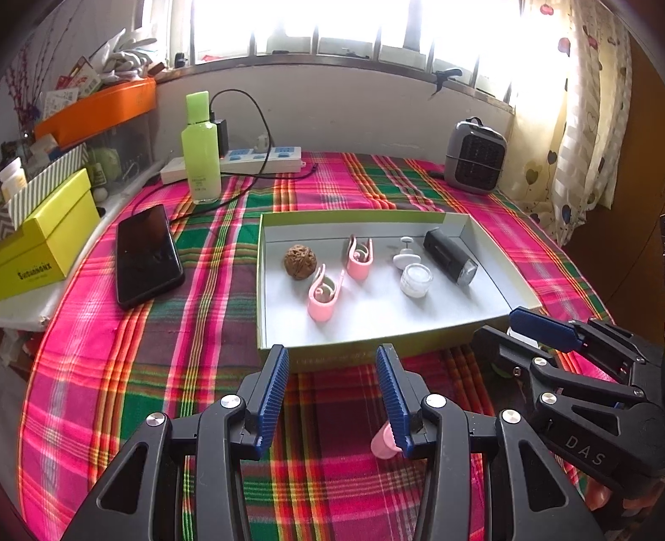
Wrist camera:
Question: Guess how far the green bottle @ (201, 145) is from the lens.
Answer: 269 mm

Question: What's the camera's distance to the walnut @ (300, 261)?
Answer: 210 mm

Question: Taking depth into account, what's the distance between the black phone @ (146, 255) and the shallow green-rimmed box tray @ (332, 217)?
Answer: 199 mm

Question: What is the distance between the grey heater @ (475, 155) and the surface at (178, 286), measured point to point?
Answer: 487 mm

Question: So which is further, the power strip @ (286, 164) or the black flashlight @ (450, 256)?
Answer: the power strip

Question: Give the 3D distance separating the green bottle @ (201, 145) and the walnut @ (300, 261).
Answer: 212 mm

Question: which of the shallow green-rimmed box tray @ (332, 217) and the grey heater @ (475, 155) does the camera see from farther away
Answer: the grey heater

